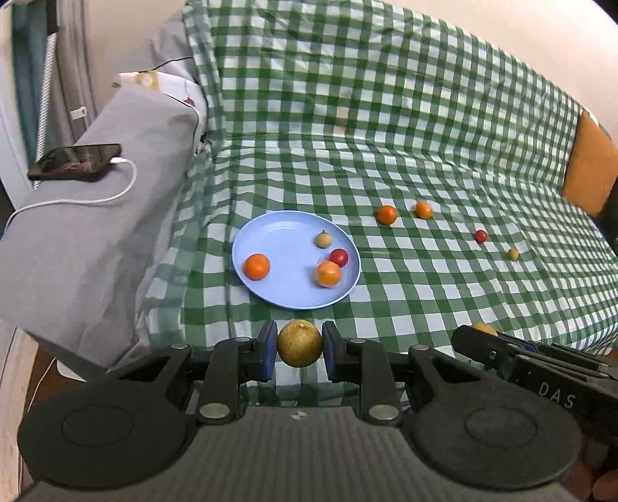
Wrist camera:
**Question:** At what distance from the camera does the point at (x=398, y=141) appear (m)? Digits only.
**Answer:** 0.749

**Question:** Which of these is closer to the viewer: the point at (x=475, y=142) or the point at (x=403, y=72)?
**Answer:** point at (x=403, y=72)

**Question:** Seen from the camera, which is farther off, the point at (x=225, y=164) or the point at (x=505, y=119)?
**Answer:** point at (x=505, y=119)

**Question:** Let me know the depth of the point at (x=62, y=334). In m, please. Digits only.
**Answer:** 0.192

**Question:** Along the viewing direction, how far away is the point at (x=404, y=175) (m)? Digits only.
**Answer:** 0.674

**Question:** Using depth, how far is the point at (x=475, y=142) from the point at (x=404, y=175) (m)? Digits only.
**Answer:** 0.337

